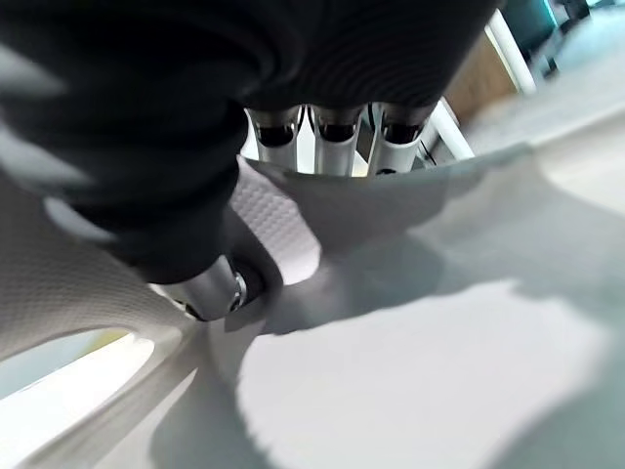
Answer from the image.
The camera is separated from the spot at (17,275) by 0.070 meters.
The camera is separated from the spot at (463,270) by 0.103 meters.
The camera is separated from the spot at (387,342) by 0.095 meters.
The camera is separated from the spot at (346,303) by 0.110 meters.
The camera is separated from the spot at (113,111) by 0.045 meters.
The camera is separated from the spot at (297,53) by 0.057 meters.
